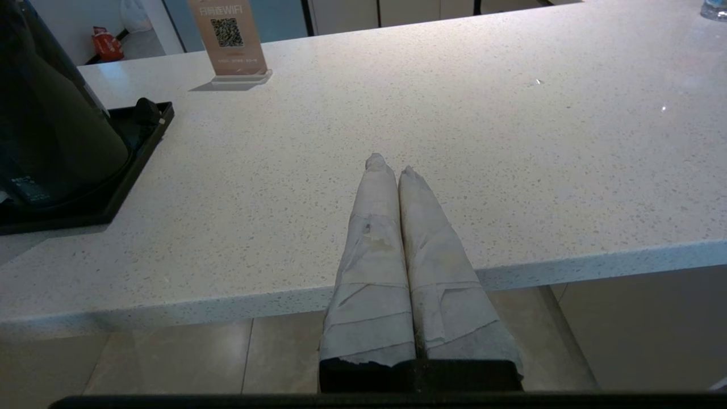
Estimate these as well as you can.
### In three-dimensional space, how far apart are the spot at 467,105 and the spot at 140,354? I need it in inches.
Around 54.3 inches.

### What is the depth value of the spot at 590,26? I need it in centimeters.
Around 62.4 centimeters.

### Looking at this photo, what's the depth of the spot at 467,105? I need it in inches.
Around 19.0 inches.

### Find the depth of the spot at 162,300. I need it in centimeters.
Around 30.8 centimeters.

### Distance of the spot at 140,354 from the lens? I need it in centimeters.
Around 126.4 centimeters.

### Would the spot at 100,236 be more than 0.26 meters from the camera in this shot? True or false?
True.

